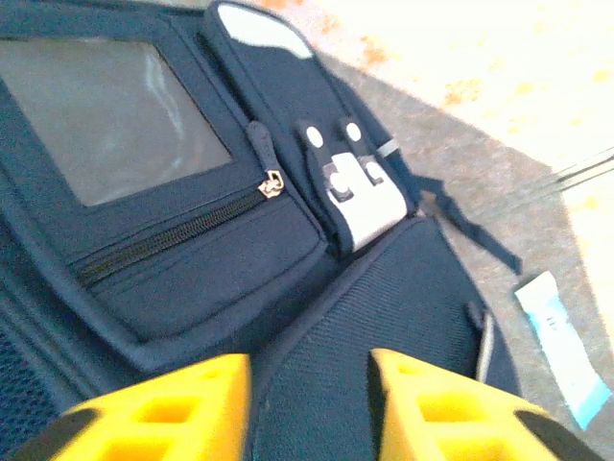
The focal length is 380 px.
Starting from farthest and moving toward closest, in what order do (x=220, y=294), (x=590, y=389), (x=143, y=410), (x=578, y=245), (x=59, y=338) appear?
(x=578, y=245), (x=590, y=389), (x=220, y=294), (x=59, y=338), (x=143, y=410)

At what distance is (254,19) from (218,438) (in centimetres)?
26.0

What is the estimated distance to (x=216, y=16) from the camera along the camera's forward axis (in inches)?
8.75

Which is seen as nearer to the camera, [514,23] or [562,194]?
[514,23]

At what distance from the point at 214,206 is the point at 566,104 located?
1.947ft

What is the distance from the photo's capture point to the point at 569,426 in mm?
440

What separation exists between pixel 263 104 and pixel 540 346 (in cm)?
45.7

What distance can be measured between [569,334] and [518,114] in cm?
32.2

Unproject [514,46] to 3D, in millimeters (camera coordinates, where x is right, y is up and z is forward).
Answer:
(259, 225, 455)

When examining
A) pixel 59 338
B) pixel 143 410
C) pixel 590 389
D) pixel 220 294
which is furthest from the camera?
pixel 590 389

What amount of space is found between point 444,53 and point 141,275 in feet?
1.510

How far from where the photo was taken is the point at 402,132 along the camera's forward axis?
0.472 m

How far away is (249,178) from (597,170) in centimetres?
73.5

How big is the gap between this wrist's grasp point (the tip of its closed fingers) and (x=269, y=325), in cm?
8.3

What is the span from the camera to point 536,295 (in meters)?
0.477

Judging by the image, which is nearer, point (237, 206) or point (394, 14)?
point (237, 206)

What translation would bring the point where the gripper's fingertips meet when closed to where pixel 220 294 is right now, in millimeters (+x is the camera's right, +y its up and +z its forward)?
(-36, 8, 69)

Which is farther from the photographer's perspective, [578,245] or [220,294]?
[578,245]

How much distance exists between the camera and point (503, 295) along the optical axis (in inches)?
18.18

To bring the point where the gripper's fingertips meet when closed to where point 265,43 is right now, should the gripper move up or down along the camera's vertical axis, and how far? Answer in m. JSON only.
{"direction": "up", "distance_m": 0.161}

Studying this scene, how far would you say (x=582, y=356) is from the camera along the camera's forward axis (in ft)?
1.639

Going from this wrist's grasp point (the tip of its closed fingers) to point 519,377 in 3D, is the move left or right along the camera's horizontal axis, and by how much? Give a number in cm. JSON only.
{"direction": "right", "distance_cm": 24.4}

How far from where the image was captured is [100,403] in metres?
0.069

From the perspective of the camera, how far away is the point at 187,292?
15.4 cm

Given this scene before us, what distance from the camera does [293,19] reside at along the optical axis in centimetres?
41.2

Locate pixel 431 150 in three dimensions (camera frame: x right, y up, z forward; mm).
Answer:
(169, 106, 492)

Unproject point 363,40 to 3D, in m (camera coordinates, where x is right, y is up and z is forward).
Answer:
(0.072, 0.225, 0.442)
